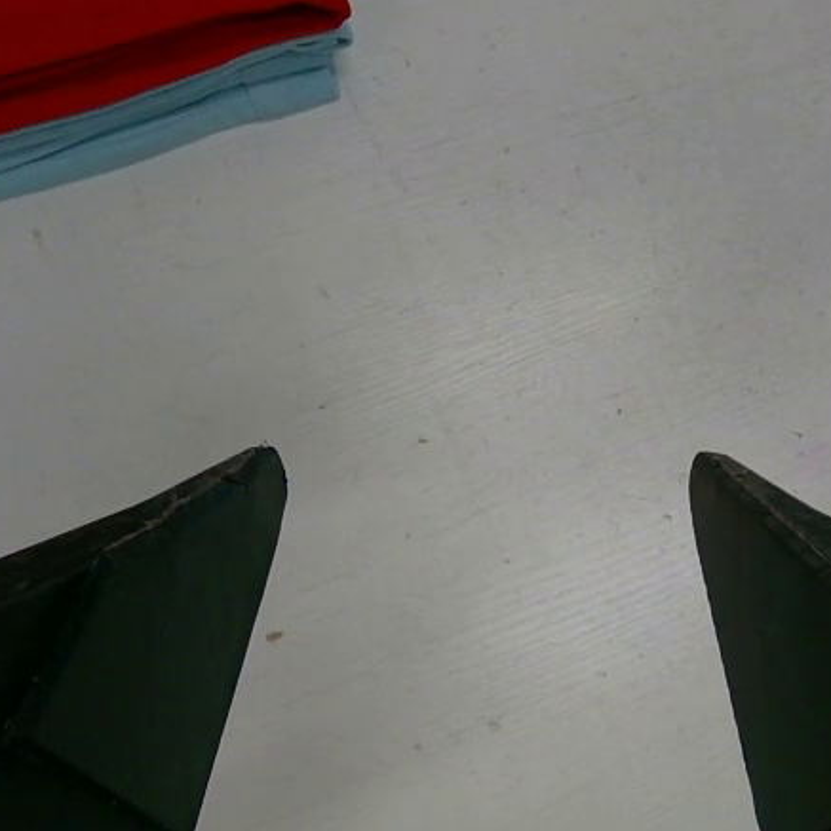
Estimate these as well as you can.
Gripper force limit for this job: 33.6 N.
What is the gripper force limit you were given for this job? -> The gripper force limit for this job is 33.6 N.
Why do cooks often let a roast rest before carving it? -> Resting lets the juices settle back through the meat, so less runs out when it is carved.
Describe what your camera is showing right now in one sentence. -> Two dark gripper fingers reach over a scuffed, pale tabletop, with folded red and light blue fabric stacked in the upper left corner.
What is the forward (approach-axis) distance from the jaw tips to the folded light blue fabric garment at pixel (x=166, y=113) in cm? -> 21.7 cm
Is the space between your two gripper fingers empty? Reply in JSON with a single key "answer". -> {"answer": "yes"}
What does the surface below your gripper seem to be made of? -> Pale painted wood
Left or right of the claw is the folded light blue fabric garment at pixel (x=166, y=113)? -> left
